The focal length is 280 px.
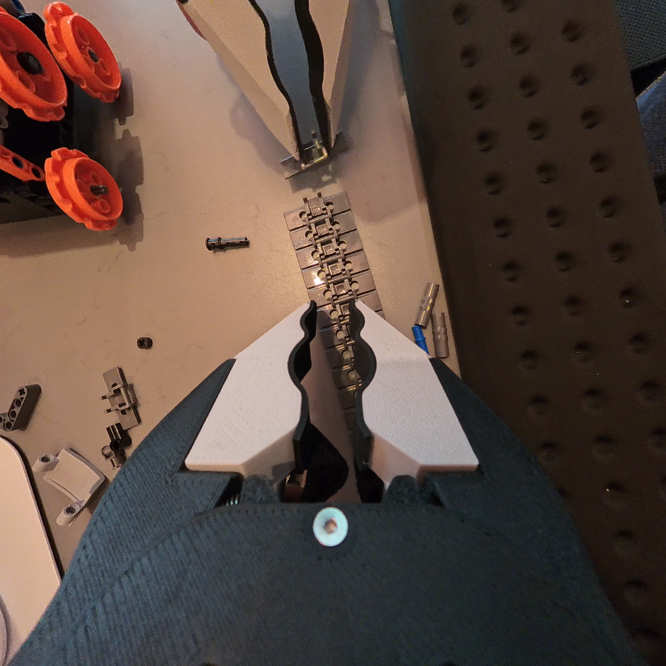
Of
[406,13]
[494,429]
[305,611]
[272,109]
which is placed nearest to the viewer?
[305,611]

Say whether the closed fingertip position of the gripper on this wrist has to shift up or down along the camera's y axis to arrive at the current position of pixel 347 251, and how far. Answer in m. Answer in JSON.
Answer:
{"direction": "up", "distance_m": 0.032}

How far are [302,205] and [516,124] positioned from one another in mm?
114

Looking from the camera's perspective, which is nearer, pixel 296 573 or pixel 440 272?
pixel 296 573

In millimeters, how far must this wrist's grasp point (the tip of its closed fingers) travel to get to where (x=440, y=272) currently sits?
63

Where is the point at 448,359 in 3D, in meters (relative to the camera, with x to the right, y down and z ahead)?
(0.065, 0.015, 0.156)

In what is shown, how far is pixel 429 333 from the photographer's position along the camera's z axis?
158mm

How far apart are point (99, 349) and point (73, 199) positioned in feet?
0.291

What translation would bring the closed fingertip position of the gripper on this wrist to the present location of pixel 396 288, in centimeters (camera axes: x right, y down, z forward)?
(3.6, -1.0, 0.8)

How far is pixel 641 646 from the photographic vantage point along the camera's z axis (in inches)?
4.90

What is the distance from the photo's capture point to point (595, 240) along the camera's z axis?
0.130m

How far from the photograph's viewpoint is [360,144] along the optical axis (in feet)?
0.535

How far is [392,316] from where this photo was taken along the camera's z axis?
160 mm

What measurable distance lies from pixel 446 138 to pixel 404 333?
10.2 centimetres

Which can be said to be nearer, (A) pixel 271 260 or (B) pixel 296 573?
(B) pixel 296 573

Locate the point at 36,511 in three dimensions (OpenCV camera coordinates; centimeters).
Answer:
(-19.0, 11.4, 17.9)

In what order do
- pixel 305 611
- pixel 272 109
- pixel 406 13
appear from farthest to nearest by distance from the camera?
pixel 406 13
pixel 272 109
pixel 305 611

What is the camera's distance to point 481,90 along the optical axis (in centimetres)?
13.7

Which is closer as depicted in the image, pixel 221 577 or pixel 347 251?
pixel 221 577

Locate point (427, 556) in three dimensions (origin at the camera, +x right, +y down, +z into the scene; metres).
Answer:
(0.015, 0.036, 0.045)

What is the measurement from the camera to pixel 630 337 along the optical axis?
0.128m

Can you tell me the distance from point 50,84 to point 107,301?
0.363 feet

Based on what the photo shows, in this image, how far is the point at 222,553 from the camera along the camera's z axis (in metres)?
0.046

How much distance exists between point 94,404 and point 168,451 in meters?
0.162

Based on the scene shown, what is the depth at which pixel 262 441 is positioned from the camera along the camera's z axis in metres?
0.068

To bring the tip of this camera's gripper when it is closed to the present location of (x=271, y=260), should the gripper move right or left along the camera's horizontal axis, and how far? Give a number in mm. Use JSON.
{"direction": "left", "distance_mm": 37}

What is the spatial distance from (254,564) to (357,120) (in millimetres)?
202
